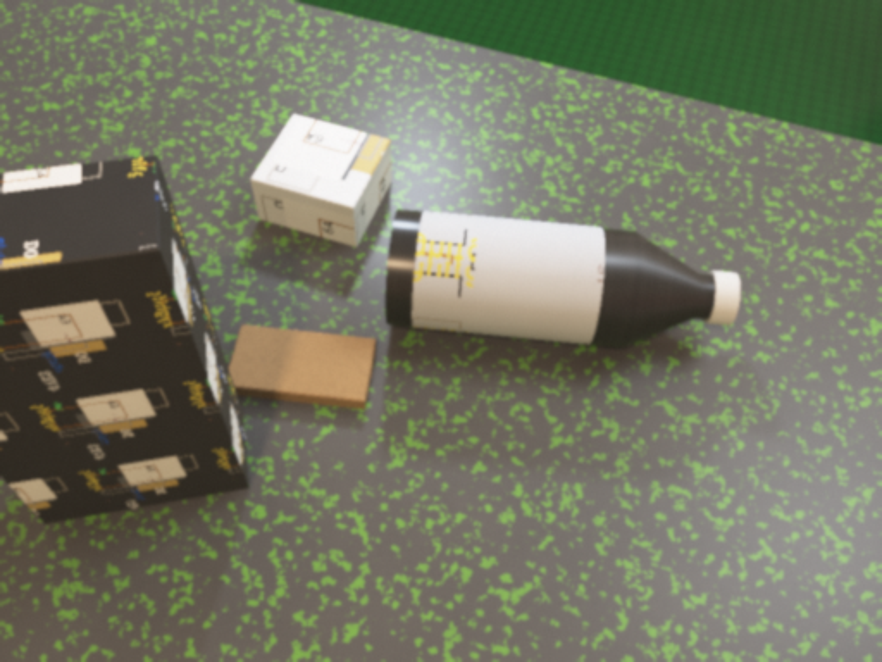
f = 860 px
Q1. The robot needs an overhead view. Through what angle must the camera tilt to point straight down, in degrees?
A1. 35 deg

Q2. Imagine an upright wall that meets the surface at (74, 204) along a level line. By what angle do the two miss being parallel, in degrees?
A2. 90 deg

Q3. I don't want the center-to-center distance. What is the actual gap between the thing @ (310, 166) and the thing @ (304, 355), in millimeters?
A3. 74 millimetres

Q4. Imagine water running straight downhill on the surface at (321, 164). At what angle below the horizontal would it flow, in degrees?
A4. 0 deg

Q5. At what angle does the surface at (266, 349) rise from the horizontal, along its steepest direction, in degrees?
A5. 0 deg

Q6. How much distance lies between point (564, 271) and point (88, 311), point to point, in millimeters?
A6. 245 millimetres

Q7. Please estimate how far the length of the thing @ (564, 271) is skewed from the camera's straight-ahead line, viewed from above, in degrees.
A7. 86 deg

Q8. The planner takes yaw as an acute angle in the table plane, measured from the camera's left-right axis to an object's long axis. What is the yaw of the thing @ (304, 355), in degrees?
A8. 6 deg

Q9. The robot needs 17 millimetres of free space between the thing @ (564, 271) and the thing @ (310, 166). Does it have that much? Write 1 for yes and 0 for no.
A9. 1

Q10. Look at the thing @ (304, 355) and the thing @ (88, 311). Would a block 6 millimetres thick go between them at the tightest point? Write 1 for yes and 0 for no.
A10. 1

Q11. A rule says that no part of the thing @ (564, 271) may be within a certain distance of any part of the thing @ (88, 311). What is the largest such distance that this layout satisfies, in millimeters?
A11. 90 millimetres

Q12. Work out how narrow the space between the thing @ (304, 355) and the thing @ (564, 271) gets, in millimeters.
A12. 11 millimetres

